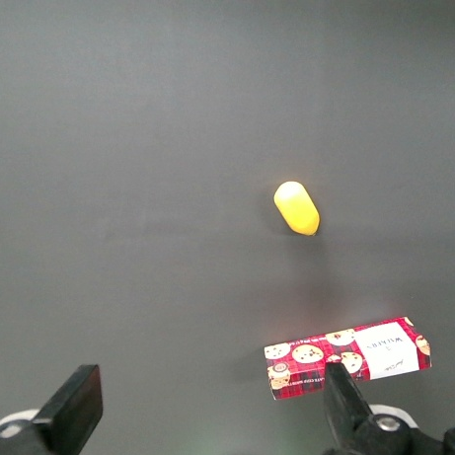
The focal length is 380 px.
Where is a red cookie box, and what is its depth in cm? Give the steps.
Location: (383, 349)
Endpoints: (268, 373), (425, 340)
Size in pixels = √((425 − 268)² + (373 − 340)²) = 160 px
True size ≈ 24.5 cm
Distance from the camera = focal length × true size ÷ size in pixels = 380 × 24.5 ÷ 160 = 58.2 cm
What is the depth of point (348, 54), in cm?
53.6
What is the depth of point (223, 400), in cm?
65.7
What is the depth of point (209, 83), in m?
0.543
